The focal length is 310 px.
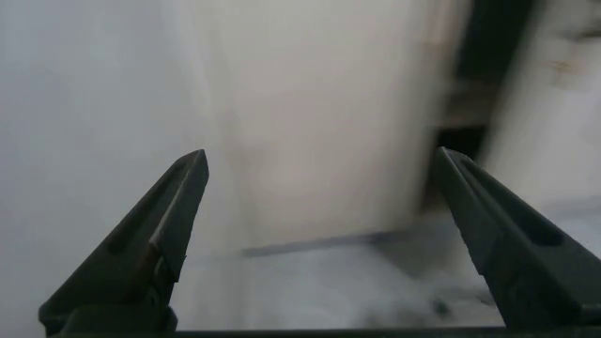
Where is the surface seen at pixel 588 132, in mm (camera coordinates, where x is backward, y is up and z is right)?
(-674, 86, 642)

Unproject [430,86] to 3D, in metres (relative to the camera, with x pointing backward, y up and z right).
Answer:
(-0.559, 0.156, 0.238)

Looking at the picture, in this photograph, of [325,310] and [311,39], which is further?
[325,310]

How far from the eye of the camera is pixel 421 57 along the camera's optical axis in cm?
52.1

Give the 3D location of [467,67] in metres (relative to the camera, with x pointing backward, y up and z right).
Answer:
(-0.543, 0.187, 0.298)

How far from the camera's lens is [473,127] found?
2.063ft

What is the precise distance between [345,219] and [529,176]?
18.03 inches

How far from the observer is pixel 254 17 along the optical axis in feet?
1.455

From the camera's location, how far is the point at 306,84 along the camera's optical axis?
1.718 ft

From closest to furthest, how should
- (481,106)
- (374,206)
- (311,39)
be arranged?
(311,39) < (481,106) < (374,206)

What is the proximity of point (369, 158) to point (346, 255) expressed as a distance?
0.351 meters

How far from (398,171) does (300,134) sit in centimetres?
25.0

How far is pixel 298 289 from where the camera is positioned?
31.43 inches

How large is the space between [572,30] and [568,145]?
0.286 meters

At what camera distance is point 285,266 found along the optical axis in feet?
2.793

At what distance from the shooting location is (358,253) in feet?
2.890

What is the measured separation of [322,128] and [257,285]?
0.470 metres

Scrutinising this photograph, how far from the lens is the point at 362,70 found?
522mm

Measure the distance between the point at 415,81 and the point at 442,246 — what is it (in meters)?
0.562

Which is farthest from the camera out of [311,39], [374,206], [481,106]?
[374,206]

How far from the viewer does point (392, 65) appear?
52.3cm

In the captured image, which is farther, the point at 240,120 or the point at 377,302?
the point at 377,302

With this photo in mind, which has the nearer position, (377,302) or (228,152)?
(228,152)
